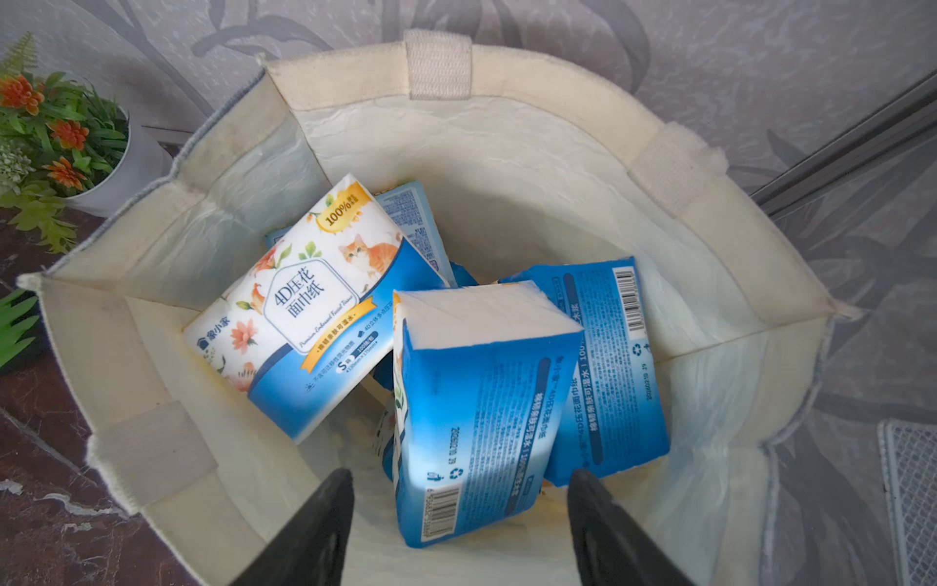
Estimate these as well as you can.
Q: What distance separates the cream canvas bag seen at (558, 177) from the camera, in centimetres? Roughly is fine. Answer in JSON.
A: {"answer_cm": 24}
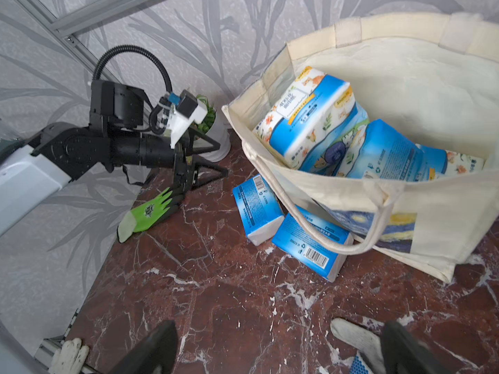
Q: What distance separates the canvas bag seen at (444, 75) from the camera, in centimetres? Roughly is fine. Answer in JSON.
A: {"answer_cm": 32}
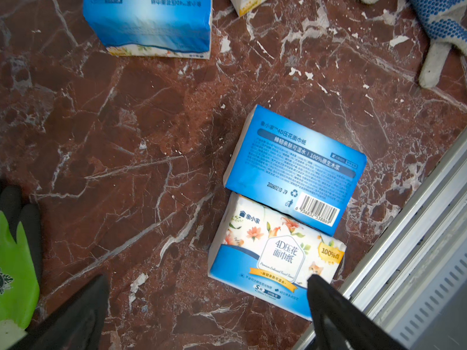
Q: What distance separates the green glove seen at (0, 225) from the camera, in centimetres? Roughly is fine. Answer in JSON.
A: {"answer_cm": 25}
